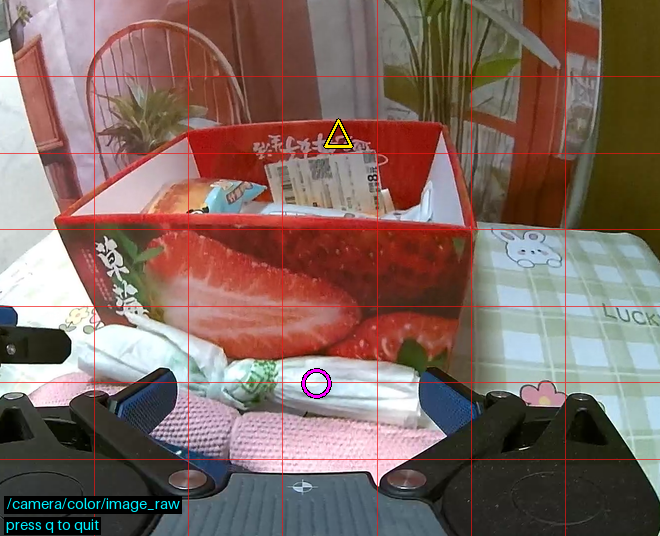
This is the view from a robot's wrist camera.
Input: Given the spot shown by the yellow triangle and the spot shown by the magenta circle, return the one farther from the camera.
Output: spot shown by the yellow triangle
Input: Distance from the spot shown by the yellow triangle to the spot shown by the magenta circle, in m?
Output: 0.269
